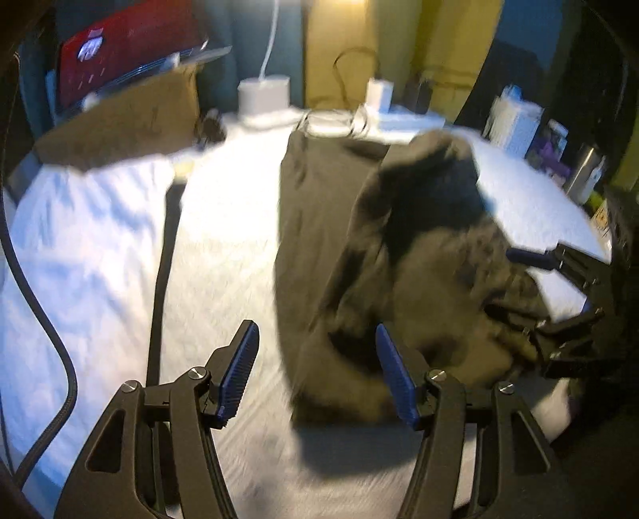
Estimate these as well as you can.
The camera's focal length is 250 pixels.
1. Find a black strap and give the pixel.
(166,255)
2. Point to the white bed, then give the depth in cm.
(223,255), 20.0 centimeters
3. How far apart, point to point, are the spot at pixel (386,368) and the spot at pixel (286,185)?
20.8 centimeters
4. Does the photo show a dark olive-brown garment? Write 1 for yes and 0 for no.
1
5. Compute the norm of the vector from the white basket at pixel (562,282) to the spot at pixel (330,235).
I don't see any white basket in this image.
